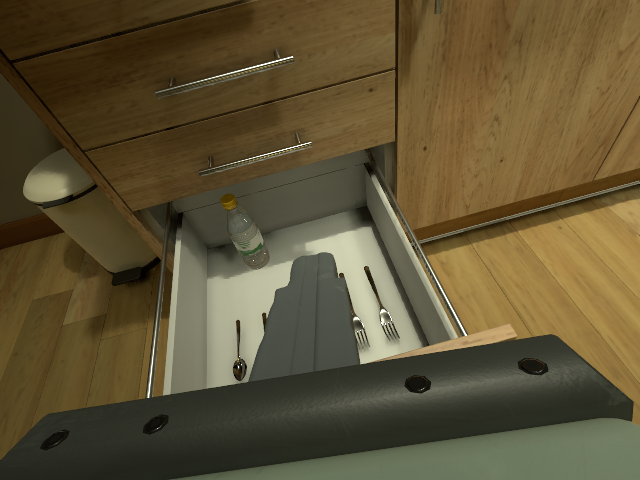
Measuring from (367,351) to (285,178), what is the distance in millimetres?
423

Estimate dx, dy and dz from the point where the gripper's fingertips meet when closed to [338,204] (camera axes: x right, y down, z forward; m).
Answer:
(0.050, -0.112, 0.731)

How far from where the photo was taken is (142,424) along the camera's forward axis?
68 mm

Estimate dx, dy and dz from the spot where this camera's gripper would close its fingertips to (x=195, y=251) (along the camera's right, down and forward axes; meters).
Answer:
(-0.298, 0.009, 0.656)

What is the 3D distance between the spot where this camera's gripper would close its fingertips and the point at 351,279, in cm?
62.4

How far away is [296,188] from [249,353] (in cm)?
39.0

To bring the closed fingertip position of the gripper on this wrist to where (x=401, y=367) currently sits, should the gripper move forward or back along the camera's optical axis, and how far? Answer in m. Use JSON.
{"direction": "back", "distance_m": 0.115}

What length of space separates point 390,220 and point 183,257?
0.448 m

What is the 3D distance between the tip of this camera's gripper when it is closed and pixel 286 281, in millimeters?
650

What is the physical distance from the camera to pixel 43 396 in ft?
3.088

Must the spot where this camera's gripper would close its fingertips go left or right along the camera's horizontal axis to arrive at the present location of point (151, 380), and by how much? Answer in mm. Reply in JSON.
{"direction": "left", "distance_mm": 247}

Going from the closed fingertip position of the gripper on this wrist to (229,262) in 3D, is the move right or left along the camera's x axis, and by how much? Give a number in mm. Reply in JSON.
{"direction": "left", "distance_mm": 229}

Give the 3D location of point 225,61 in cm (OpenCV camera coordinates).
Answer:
(-14.0, -26.4, 51.7)

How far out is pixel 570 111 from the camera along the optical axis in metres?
0.725

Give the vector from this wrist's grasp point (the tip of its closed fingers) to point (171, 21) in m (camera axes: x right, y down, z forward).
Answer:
(-0.197, -0.311, 0.284)

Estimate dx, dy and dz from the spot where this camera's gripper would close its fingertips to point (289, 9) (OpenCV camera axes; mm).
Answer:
(-41, -339, 301)

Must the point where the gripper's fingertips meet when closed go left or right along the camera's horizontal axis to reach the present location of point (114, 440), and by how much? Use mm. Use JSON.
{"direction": "left", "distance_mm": 37}

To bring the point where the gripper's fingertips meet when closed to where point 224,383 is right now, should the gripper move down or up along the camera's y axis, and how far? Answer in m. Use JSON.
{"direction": "down", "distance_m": 0.266}

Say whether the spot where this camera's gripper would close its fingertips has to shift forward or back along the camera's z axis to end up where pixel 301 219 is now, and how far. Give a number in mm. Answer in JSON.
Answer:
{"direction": "forward", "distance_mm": 742}

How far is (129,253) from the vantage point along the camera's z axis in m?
1.095
